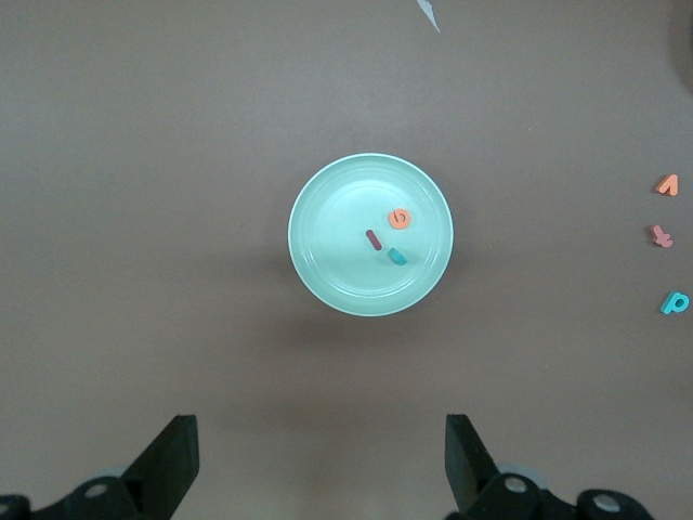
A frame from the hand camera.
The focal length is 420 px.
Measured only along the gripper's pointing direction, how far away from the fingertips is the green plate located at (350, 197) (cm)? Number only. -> 35.9
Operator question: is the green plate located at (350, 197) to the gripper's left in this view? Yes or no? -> No
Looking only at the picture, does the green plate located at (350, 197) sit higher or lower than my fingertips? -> Higher
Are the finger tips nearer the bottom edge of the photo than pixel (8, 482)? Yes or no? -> No
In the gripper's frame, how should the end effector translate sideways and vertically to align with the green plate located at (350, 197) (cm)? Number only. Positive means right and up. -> 1.0, 11.3
